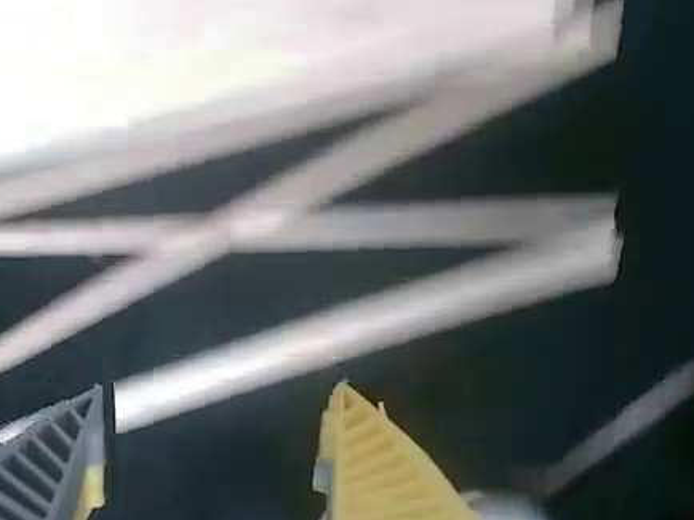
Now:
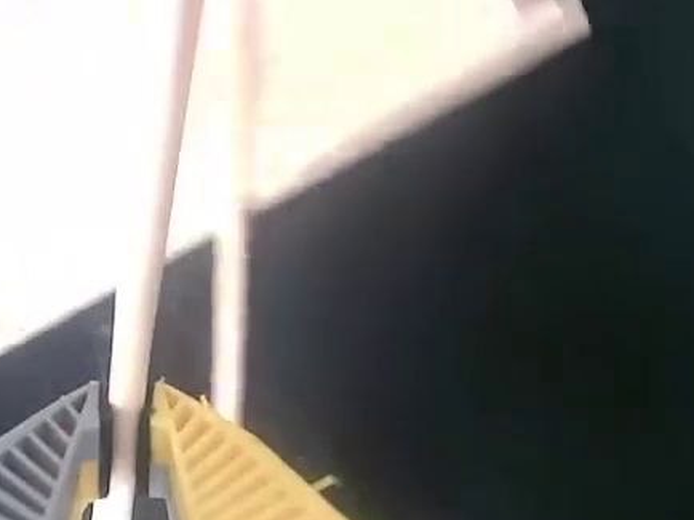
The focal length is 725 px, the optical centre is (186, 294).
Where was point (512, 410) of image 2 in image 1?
[440, 342]
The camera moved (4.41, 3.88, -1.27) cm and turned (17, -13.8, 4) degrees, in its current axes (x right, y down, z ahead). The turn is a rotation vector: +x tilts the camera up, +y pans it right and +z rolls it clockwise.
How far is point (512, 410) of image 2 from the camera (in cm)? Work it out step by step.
In image 1: (440, 342)
Lens distortion: small
Without the rotation = (440, 342) rotated by (-17, 13.8, -4) degrees = (699, 563)
Disparity in x = 699 - 512 = 187 px
Pixels from centre = 699 - 186 = 513 px
Depth = (focal length * move right - pixels from centre * move ahead) / disparity = (725 * 4.41 - 513 * (-1.27)) / 187 = (3197.25 - (-651.51)) / 187 = 3848.76 / 187 = 20.6 cm
